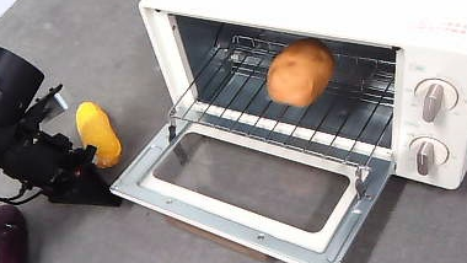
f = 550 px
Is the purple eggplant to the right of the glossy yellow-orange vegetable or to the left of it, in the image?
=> Left
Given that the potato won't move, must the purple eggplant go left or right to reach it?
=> Right
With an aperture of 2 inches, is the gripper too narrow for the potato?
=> Yes
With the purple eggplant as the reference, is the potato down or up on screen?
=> Up
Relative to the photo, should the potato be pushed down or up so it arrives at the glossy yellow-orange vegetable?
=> Down
